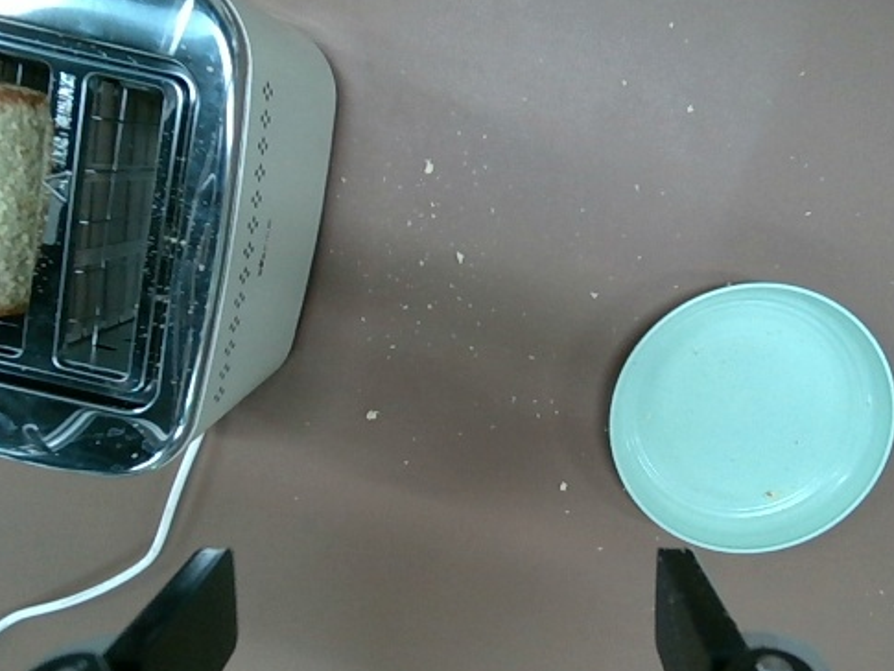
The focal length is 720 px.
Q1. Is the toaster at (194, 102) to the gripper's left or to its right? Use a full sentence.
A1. To center on the toaster at (194, 102), the arm must translate left.

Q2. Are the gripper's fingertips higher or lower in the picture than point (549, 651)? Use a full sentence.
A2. The gripper's fingertips are higher in the picture.

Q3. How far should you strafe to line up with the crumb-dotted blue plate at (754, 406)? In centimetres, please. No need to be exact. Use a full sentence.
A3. Lining my fingers up with the crumb-dotted blue plate at (754, 406) takes a sideways move of 20 cm to the right.

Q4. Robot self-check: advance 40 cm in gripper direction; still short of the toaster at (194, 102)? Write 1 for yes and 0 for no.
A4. 0

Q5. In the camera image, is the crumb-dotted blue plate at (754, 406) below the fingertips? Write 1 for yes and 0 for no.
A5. 0.

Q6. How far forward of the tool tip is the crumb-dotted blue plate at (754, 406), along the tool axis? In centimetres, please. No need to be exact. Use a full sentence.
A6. The approach depth from the fingertips to the crumb-dotted blue plate at (754, 406) is about 35 cm.

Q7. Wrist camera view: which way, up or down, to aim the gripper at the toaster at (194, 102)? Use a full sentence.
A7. To aim directly at the toaster at (194, 102), the end effector must shift, in its own camera frame, up.

